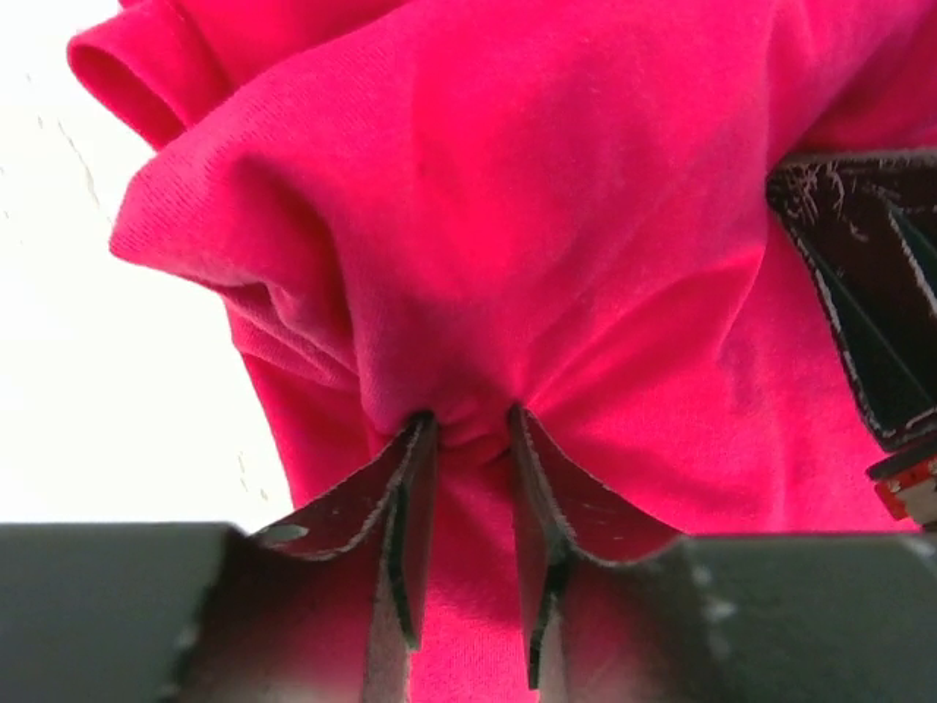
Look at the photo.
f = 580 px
Q: How far ahead of the fingertips is the red cloth near (460, 211), measured along the gripper's pointing direction? Measure in centimeters. Leave out the unit.
A: 1.2
